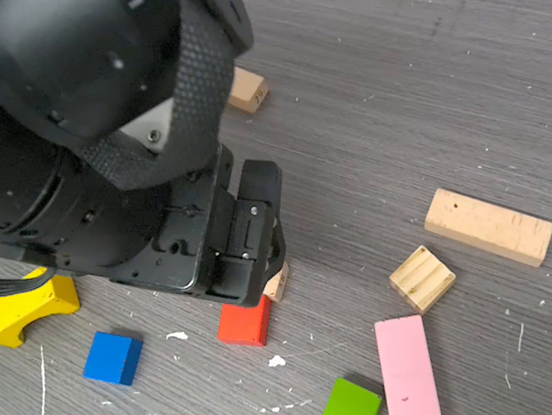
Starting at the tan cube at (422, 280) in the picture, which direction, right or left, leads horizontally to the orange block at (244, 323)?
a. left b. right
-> a.
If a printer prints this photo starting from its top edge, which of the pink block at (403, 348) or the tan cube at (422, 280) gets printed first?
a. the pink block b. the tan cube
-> b.
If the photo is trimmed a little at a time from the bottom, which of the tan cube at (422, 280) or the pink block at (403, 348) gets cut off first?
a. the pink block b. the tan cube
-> a.
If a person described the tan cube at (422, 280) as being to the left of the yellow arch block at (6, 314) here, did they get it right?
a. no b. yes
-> a.
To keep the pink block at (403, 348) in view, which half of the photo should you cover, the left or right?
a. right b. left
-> b.
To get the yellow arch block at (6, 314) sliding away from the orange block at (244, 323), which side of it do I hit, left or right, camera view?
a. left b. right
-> b.
